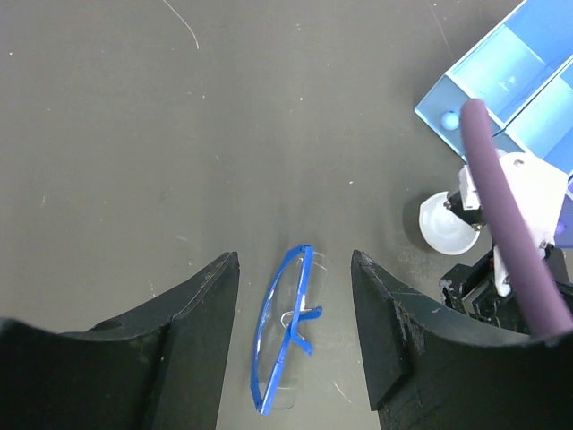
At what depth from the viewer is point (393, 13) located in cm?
41.0

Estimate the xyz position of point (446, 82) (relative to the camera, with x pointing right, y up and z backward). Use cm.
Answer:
(14.7, 12.5, -32.8)

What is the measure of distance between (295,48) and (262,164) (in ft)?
0.46

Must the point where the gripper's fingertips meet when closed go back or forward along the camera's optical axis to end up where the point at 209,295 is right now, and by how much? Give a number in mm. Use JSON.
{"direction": "back", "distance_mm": 50}

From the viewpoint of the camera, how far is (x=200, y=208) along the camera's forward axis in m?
0.36

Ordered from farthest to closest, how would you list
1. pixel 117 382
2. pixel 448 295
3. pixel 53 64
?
pixel 53 64, pixel 448 295, pixel 117 382

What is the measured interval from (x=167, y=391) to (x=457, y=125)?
1.199ft

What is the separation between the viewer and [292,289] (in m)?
0.36

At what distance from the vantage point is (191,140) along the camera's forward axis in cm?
36.9

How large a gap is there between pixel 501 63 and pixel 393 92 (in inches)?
5.64

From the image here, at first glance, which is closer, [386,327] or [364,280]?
[386,327]

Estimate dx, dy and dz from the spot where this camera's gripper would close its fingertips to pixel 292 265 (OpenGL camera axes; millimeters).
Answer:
(0, -32, -211)

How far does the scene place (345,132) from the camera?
386 millimetres

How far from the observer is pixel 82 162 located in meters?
0.36

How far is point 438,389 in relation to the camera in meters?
0.06

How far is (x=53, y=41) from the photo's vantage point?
370mm

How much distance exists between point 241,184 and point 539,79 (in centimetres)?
36.5

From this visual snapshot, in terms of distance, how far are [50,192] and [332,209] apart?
28.9cm

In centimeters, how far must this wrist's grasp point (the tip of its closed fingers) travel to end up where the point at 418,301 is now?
6.8

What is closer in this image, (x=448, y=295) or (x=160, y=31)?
(x=448, y=295)

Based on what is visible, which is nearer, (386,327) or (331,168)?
(386,327)

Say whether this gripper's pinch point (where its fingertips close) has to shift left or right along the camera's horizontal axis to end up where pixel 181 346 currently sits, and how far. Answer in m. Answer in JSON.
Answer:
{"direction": "left", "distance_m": 0.025}

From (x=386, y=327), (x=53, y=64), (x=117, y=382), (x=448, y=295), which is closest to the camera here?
(x=117, y=382)

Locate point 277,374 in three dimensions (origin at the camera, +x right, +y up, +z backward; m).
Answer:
(-0.012, -0.140, -0.307)

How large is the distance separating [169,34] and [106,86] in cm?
8.9

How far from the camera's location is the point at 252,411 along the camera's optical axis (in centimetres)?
33.9

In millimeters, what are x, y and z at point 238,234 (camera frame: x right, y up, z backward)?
(-54, -19, -361)
